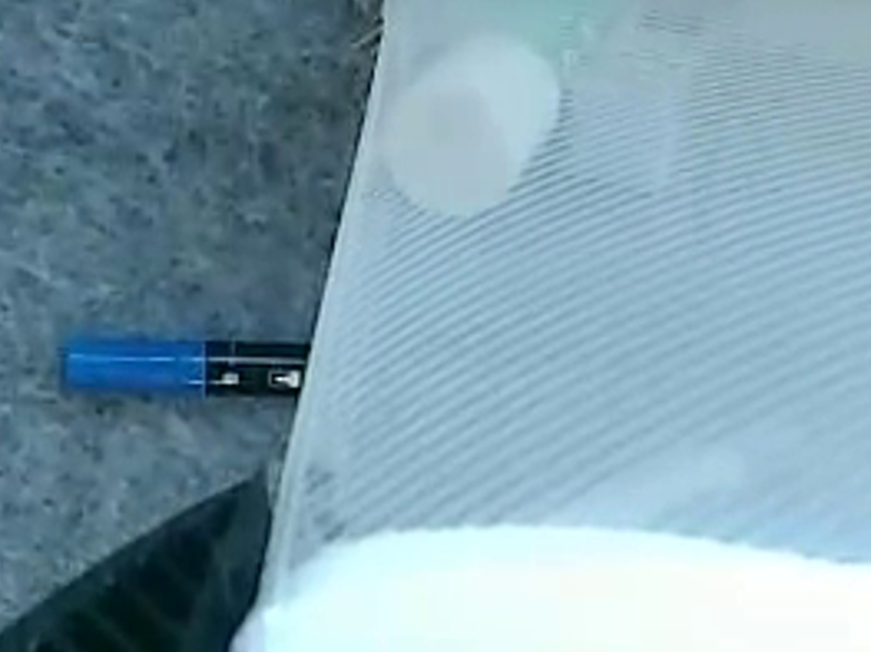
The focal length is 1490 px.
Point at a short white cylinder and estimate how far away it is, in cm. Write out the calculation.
Location: (471, 127)
Opposite edges: (414, 204), (521, 44)
Size in the image = sqrt((521 - 414)^2 + (204 - 44)^2) = 192 px
Physical size ≈ 3.3 cm
Depth = focal length * physical size / size in the image = 1490 * 3.3 / 192 = 25.6 cm
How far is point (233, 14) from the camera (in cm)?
26.6
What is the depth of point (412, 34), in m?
0.260
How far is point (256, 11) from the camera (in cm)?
26.6
